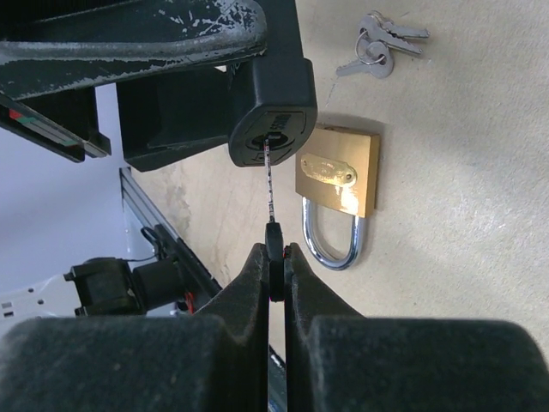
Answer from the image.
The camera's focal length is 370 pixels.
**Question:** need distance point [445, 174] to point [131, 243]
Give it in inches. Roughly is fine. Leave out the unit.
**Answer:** 28

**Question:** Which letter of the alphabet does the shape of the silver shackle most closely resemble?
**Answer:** U

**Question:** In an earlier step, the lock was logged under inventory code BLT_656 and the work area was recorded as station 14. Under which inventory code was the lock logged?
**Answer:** The lock was logged under inventory code BLT_656.

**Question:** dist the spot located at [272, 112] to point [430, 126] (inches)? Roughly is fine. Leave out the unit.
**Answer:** 4

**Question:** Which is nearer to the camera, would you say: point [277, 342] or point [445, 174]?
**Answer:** point [277, 342]

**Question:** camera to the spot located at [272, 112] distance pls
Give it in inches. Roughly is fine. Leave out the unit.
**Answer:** 4

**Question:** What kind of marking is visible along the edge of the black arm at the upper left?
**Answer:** Pale scuffs and scratches

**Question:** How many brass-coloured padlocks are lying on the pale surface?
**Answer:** There is one brass-coloured padlock on the pale surface.

